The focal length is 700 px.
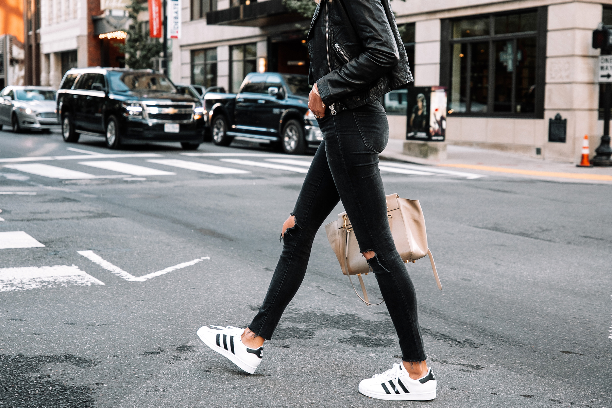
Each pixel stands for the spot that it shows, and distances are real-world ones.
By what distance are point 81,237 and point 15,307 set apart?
2291mm

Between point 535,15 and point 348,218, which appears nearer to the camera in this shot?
point 348,218

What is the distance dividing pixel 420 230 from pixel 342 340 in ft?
2.96

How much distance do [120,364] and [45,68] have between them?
5489 centimetres

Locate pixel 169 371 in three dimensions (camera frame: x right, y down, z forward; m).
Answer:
(-0.65, 0.79, 3.33)

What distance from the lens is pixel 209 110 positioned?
2022cm

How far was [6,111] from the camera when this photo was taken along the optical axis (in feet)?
78.9

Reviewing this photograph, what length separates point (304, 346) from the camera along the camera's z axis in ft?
12.1

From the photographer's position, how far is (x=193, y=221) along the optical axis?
24.8 feet

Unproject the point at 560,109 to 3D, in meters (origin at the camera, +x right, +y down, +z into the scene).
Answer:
(6.44, -2.40, 17.81)

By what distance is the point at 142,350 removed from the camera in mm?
3604

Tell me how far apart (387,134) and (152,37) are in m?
31.7

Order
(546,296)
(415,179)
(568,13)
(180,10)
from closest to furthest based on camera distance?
(546,296), (415,179), (568,13), (180,10)

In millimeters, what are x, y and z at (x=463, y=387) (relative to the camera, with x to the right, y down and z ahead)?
(717, 836, 3201)

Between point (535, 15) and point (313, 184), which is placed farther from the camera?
point (535, 15)

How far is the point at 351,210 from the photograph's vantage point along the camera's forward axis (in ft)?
10.0

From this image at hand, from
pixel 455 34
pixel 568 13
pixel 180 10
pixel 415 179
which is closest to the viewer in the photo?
pixel 415 179

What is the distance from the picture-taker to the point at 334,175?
120 inches

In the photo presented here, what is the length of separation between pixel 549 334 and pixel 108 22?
36896 millimetres

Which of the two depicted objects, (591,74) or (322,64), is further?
(591,74)

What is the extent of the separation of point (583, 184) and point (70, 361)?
1091cm

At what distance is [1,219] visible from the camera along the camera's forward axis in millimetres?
7469

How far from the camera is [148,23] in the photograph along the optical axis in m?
39.1
